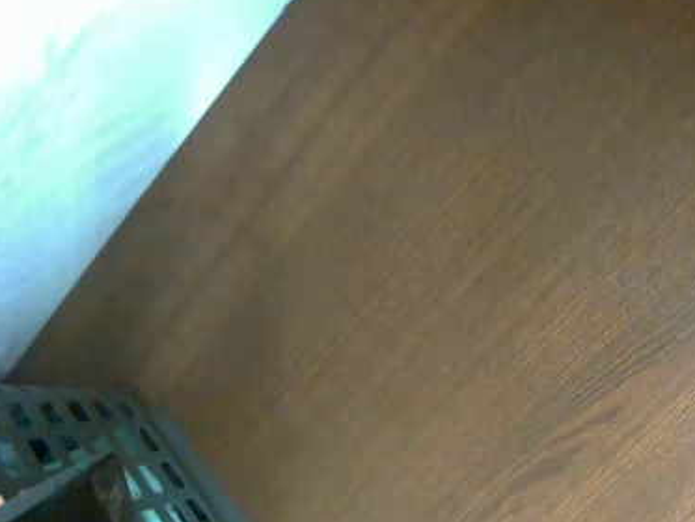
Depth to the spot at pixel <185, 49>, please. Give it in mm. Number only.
507
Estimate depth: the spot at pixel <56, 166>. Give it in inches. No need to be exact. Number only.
20
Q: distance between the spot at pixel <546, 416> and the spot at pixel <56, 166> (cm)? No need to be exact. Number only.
42
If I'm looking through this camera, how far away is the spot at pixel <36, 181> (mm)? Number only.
509
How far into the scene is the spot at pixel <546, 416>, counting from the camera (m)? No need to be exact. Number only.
0.40
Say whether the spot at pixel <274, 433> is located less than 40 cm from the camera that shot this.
no
